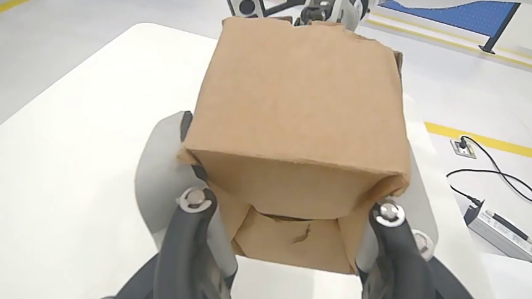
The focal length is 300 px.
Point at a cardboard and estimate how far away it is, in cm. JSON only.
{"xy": [299, 138], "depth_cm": 9.4}
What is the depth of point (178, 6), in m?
2.21
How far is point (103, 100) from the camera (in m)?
0.40
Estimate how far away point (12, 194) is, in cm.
27.1
